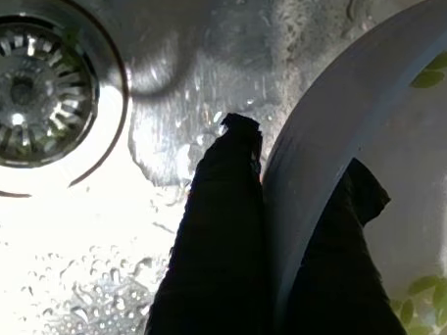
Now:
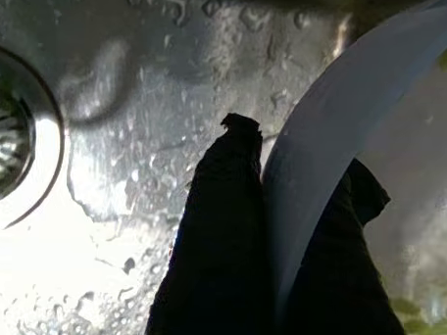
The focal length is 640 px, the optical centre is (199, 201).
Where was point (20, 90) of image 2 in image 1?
[83, 44]
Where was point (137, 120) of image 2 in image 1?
[204, 81]
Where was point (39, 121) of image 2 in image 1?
[103, 78]
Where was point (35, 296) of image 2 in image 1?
[92, 259]
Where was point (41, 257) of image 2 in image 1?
[100, 219]
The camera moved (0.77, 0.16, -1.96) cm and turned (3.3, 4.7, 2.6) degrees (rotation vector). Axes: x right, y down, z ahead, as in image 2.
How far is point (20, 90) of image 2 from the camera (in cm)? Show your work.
In image 1: (83, 44)
Lens distortion: small
Corrected for the turn = (83, 44) rotated by (-3.3, -4.7, -2.6) degrees = (23, 87)
Disparity in x = 23 - 20 = 3 px, too small to triangulate
Estimated depth ≈ 36.8 cm
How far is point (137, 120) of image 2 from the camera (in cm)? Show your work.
In image 1: (204, 81)
Lens distortion: small
Corrected for the turn = (204, 81) rotated by (-3.3, -4.7, -2.6) degrees = (147, 120)
Disparity in x = 147 - 137 = 10 px
Pixels from centre = 147 - 199 = -52 px
Depth = (focal length * move right - pixels from centre * move ahead) / disparity = (640 * 0.77 - (-52) * (-1.96)) / 10 = (492.8 - 101.92) / 10 = 390.88 / 10 = 39.1 cm
